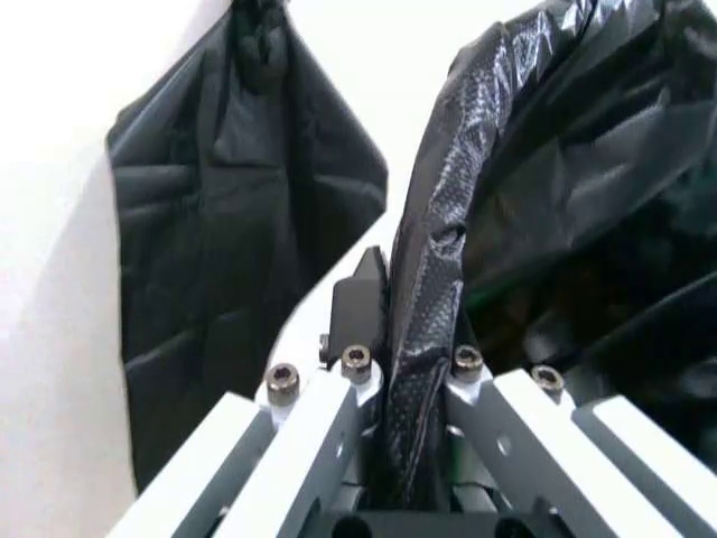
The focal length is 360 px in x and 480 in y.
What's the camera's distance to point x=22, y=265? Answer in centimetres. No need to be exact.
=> 31cm
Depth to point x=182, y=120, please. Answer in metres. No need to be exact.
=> 0.32m
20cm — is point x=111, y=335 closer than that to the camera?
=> No
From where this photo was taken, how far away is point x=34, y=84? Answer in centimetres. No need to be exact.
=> 30cm
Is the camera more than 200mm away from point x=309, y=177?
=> Yes
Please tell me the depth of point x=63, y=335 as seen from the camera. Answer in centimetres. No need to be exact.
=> 34cm
